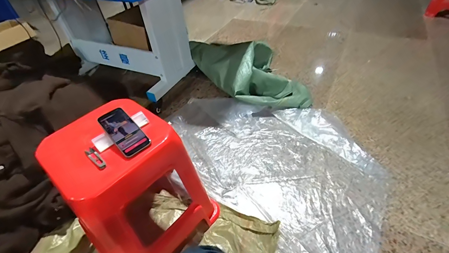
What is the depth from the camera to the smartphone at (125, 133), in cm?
62.4
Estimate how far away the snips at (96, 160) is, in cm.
58.8
